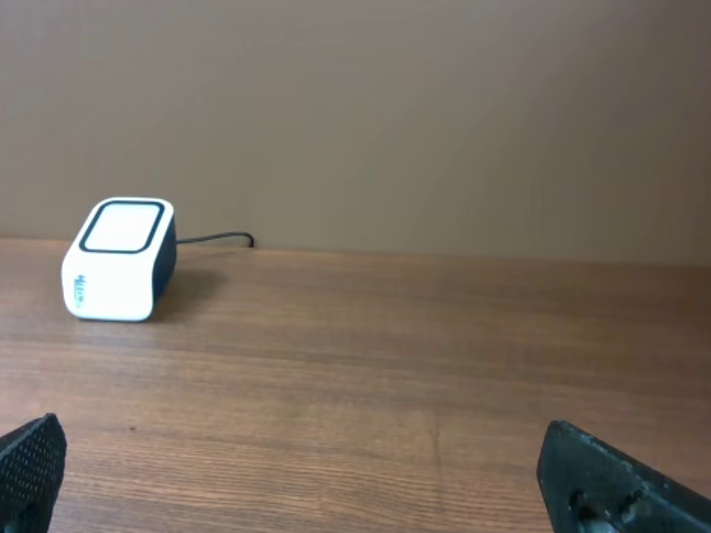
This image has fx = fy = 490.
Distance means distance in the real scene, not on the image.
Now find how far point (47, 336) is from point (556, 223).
0.573 m

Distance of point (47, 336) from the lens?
0.428 m

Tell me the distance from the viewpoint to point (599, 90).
0.553 m

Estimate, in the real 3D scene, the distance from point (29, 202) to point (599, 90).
0.698 m

